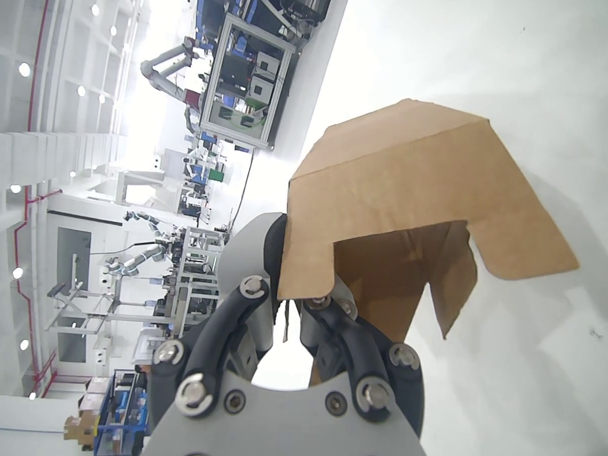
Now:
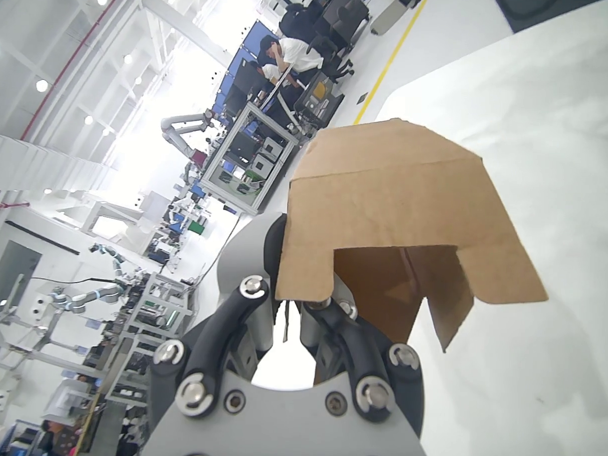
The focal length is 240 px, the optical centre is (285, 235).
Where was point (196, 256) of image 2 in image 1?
[223, 203]
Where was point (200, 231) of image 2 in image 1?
[221, 178]
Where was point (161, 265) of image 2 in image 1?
[196, 219]
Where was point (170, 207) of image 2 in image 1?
[185, 160]
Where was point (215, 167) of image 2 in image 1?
[211, 104]
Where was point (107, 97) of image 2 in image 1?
[89, 60]
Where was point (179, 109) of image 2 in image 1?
[160, 48]
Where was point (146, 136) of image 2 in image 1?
[140, 91]
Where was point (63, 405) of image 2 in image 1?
[146, 350]
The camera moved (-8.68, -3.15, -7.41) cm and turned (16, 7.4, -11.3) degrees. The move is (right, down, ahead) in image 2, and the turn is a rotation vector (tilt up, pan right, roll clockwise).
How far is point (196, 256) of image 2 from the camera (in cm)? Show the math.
Same point in image 1: (223, 203)
Lens distortion: small
Without the rotation = (223, 203) rotated by (-16, -7.4, 11.3) degrees = (190, 255)
Parallax in x = 190 - 196 = -6 px, too small to triangulate
Estimated depth ≈ 610.1 cm
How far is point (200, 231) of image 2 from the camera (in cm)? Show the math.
Same point in image 1: (221, 178)
Lens distortion: small
Without the rotation = (221, 178) rotated by (-16, -7.4, 11.3) degrees = (195, 230)
Parallax in x = 195 - 200 = -5 px, too small to triangulate
Estimated depth ≈ 722.3 cm
